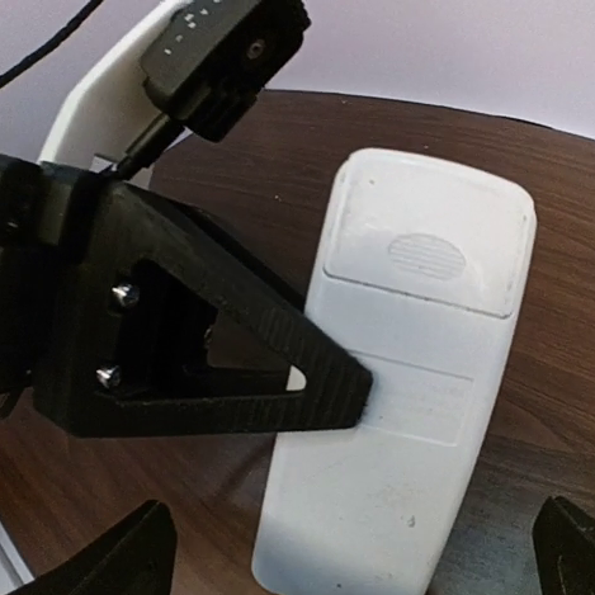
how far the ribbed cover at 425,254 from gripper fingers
roughly 69 millimetres
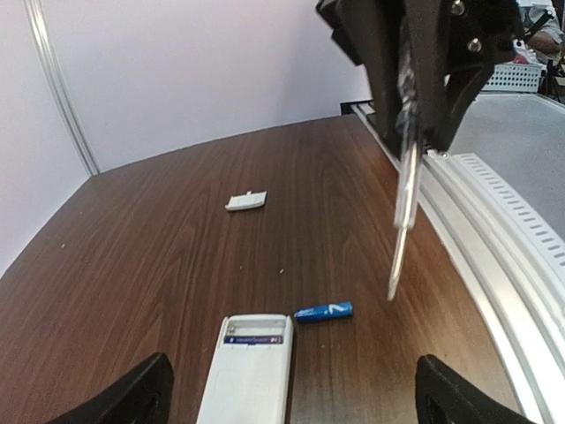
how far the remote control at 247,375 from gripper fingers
roughly 96 millimetres
